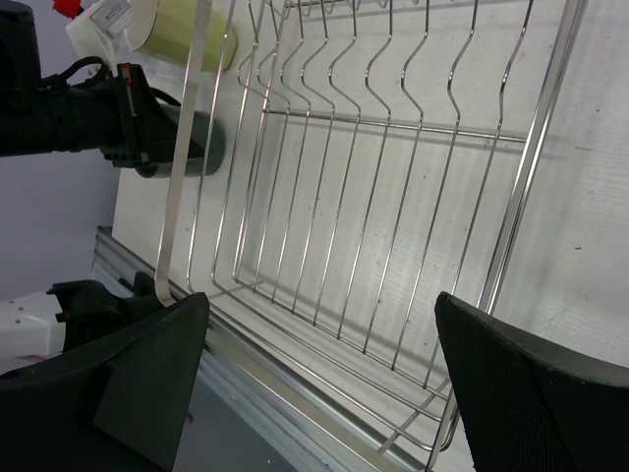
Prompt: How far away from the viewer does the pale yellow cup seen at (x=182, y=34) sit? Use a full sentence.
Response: From the viewpoint of this photo, the pale yellow cup seen at (x=182, y=34) is 425 millimetres away.

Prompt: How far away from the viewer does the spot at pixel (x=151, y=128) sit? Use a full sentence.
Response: From the viewpoint of this photo, the spot at pixel (x=151, y=128) is 405 millimetres away.

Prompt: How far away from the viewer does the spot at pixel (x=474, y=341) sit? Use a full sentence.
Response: From the viewpoint of this photo, the spot at pixel (x=474, y=341) is 111 millimetres away.

